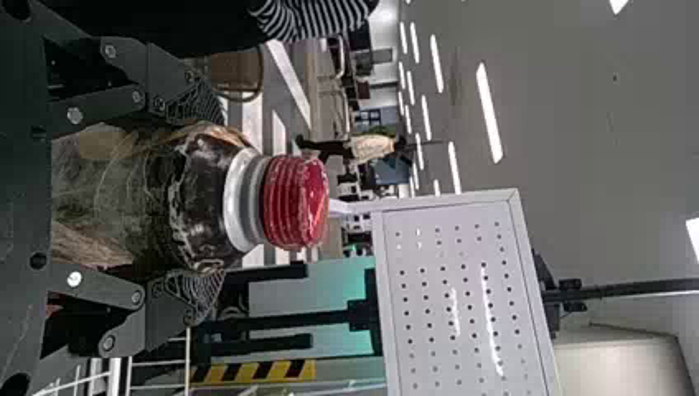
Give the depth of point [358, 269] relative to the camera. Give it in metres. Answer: Around 2.19 m
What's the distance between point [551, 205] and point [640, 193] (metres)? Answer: Around 1.01 m
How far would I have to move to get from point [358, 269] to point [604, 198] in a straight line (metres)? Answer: Around 1.70 m
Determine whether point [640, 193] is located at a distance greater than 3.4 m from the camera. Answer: No
